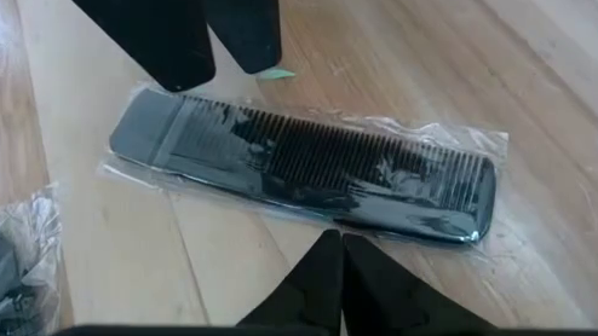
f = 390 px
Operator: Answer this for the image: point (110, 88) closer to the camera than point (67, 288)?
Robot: No
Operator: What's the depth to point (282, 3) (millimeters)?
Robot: 145 millimetres
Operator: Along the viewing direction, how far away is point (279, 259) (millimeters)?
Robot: 114 millimetres
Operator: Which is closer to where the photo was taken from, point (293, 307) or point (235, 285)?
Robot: Point (293, 307)
